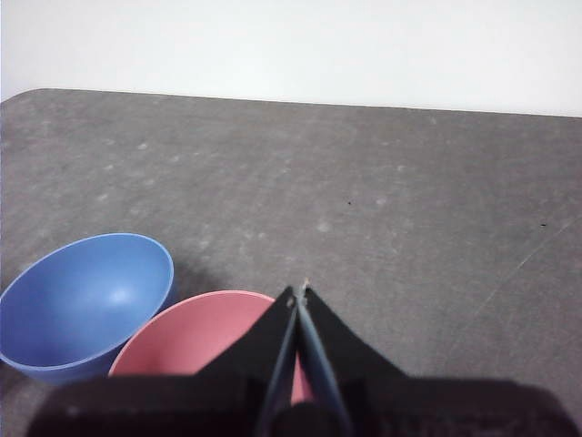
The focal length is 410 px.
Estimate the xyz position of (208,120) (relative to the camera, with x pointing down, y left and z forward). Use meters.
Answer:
(-0.178, 0.165, 0.756)

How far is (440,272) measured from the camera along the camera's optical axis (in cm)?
43.4

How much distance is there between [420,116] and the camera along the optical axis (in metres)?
0.713

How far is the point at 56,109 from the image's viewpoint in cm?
84.3

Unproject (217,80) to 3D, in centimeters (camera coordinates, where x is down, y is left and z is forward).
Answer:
(-27.0, 15.9, 81.2)

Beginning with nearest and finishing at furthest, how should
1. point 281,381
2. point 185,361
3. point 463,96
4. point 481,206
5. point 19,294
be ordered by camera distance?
point 281,381
point 185,361
point 19,294
point 481,206
point 463,96

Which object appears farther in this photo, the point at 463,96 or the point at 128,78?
the point at 128,78

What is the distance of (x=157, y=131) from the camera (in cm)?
73.7

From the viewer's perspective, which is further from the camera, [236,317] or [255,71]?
[255,71]

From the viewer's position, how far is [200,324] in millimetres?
345

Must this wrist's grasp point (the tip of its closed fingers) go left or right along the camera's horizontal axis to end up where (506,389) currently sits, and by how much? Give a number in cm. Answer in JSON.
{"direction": "right", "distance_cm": 2.9}

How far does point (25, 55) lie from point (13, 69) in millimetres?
66

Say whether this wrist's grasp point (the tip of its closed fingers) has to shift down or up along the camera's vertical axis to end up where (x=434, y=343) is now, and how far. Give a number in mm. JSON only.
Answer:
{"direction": "down", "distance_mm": 88}

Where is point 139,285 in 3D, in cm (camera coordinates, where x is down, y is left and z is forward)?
(7.0, 16.3, 42.2)

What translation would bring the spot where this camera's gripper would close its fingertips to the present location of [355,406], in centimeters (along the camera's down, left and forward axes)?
(0.4, -0.9, -6.9)

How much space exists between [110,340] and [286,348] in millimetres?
349

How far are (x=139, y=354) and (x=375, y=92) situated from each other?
1.958ft

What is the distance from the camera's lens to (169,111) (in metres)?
0.800

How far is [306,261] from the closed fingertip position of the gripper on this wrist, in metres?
0.329

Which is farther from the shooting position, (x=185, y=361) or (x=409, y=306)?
(x=409, y=306)

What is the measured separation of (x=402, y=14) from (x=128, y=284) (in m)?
0.562

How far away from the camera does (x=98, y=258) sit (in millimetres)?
414

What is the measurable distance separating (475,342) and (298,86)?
0.563 m

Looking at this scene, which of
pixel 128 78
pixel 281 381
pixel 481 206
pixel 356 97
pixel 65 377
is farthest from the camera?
pixel 128 78

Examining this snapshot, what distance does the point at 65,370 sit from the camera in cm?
29.9

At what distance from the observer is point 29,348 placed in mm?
349

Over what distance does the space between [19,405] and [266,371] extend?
384 mm
